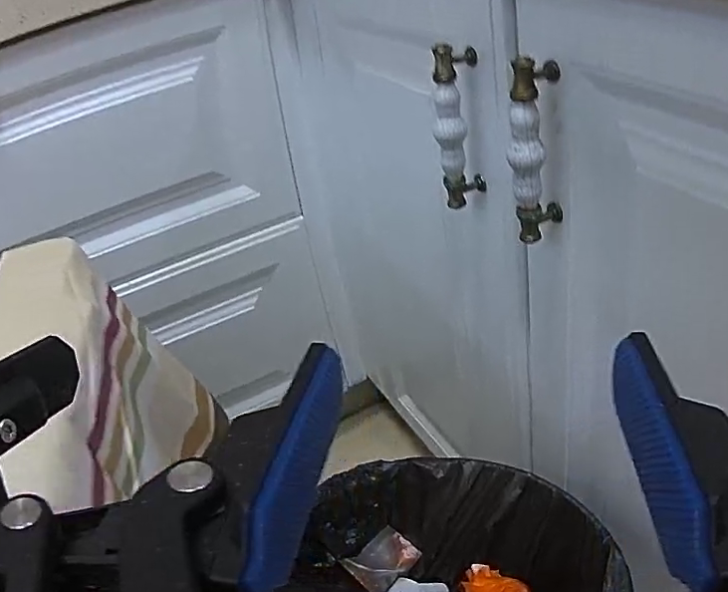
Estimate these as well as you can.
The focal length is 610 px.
(1) depth check: the black bin near (598, 531) beyond the spot at pixel (337, 142)? True or false?
Solution: false
(2) depth check: the spot at pixel (481, 268) beyond the spot at pixel (297, 53)? True or false?
Solution: false
(3) depth check: the spot at pixel (199, 86) beyond the spot at pixel (99, 468)? True or false?
Solution: true
(4) depth check: the spot at pixel (572, 554) beyond the spot at pixel (84, 522)? True or false?
Solution: true
(5) Kindly provide the distance between the spot at pixel (99, 468) and the black bin near (598, 531). (in cm) Reply in plain English.
Solution: Estimated: 35.2 cm.
(6) Let me check the distance from the spot at pixel (337, 142) to the spot at pixel (481, 268). (in cm) Reply in plain English.
Solution: They're about 27.9 cm apart.
